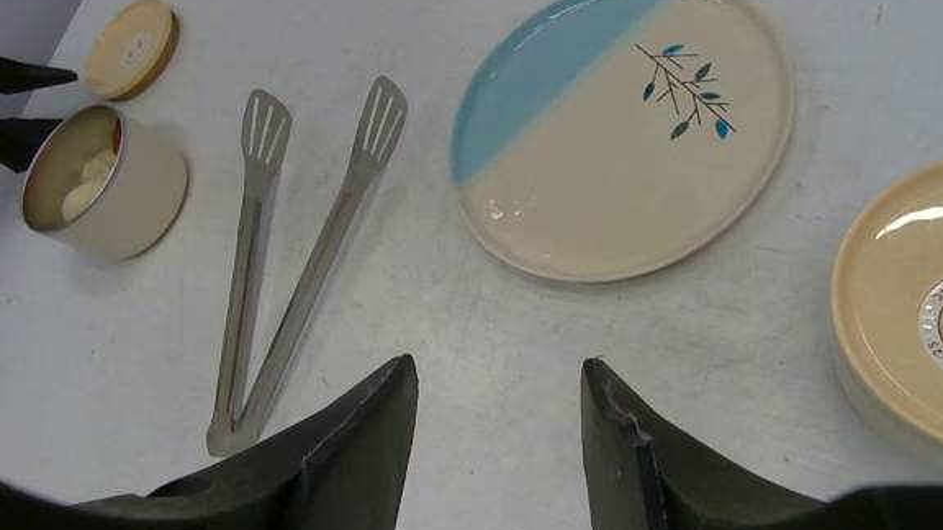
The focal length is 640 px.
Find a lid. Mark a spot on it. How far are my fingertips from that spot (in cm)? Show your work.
Where the fingertips would meet: pixel (497, 372), depth ≈ 14.9 cm
Lid: pixel (133, 49), depth ≈ 62.9 cm
Forward = object depth − fingertip depth = 62.9 − 14.9 = 48.0 cm
Right of the fingertips ≈ -38.2 cm
Down from the fingertips ≈ -26.6 cm
Straight-line distance = √(forward² + right² + down²) = √(48.0² + (-38.2)² + (-26.6)²) = 66.9 cm
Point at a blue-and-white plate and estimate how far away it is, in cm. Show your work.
Pixel: (624, 126)
Edge pixels: (463, 207), (783, 47)
Size in the image = √((783 − 463)² + (207 − 47)²) = 358 px
Actual size ≈ 20.5 cm
Depth = focal length × actual size ÷ size in the image = 640 × 20.5 ÷ 358 = 36.6 cm
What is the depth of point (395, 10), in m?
0.508
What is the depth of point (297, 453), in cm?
8.7
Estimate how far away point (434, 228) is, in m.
0.420
